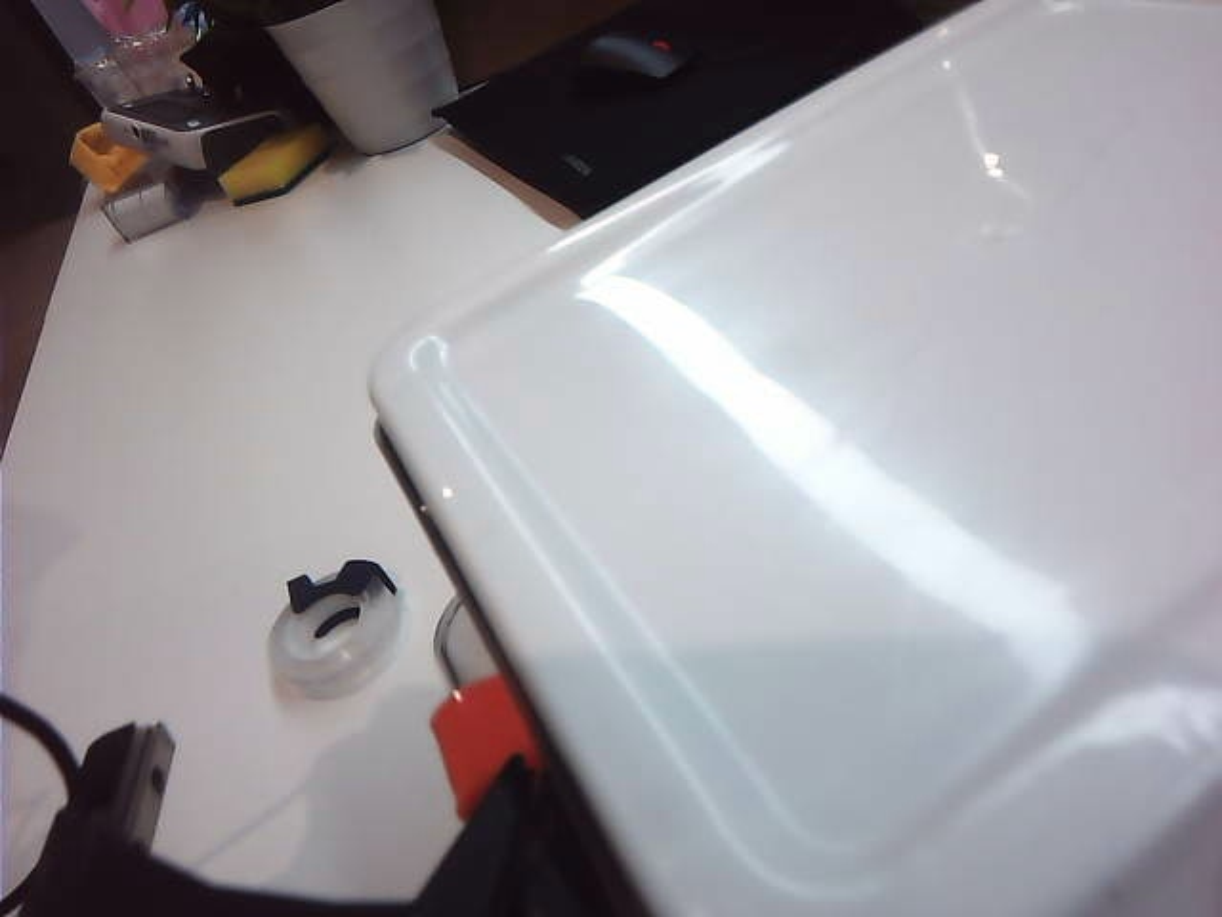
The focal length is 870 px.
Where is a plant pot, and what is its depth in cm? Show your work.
Pixel: (371, 58)
Opposite edges: (314, 93), (445, 47)
Span in pixels = √((445 - 314)² + (93 - 47)²) = 139 px
Actual span ≈ 13.3 cm
Depth = focal length × actual span / span in pixels = 870 × 13.3 / 139 = 83.2 cm
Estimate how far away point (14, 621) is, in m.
0.43
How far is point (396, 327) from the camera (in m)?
0.54
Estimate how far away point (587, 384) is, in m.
0.12
